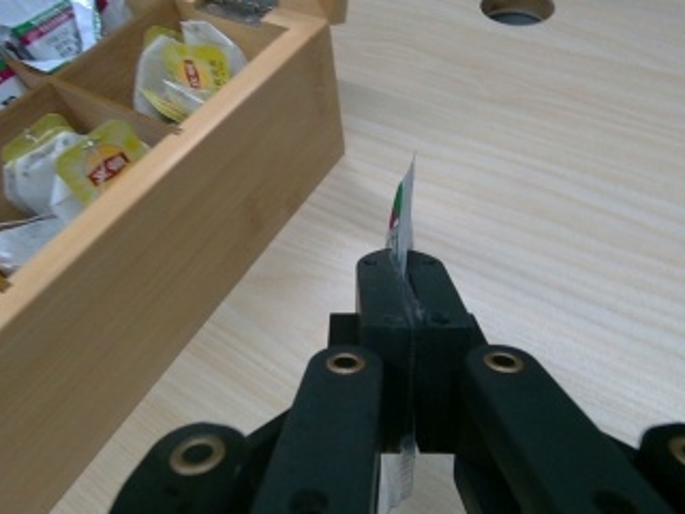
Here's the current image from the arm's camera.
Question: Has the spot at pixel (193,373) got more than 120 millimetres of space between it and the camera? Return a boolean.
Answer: True

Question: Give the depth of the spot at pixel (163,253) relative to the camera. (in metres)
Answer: 0.164 metres.

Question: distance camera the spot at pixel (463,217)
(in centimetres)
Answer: 22.0 centimetres.

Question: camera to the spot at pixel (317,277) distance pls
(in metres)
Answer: 0.210 metres.

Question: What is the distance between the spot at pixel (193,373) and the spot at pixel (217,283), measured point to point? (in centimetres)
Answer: 3.8 centimetres.

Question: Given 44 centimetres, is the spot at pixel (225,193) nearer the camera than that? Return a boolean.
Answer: True

